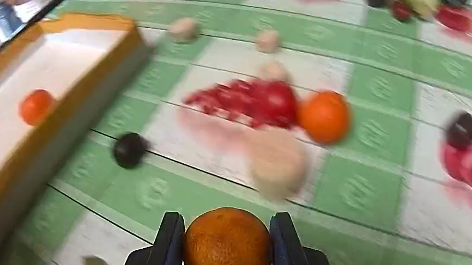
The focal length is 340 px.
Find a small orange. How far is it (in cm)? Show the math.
Location: (324, 114)
Edge pixels: (311, 96), (340, 139)
Size in pixels = sqrt((340 - 311)^2 + (139 - 96)^2) = 52 px
Physical size ≈ 3.3 cm
Depth = focal length * physical size / size in pixels = 340 * 3.3 / 52 = 21.6 cm
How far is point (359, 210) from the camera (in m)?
0.19
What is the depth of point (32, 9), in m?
1.62
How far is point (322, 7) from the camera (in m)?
0.33
